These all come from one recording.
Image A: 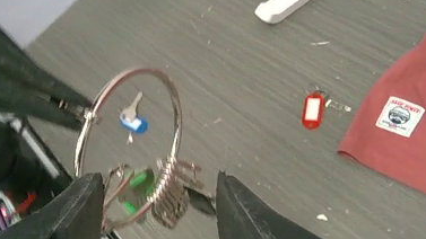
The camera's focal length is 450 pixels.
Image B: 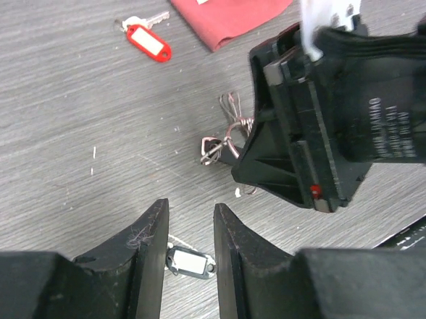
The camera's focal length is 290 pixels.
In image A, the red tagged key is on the right.
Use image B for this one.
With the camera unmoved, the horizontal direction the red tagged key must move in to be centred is right.
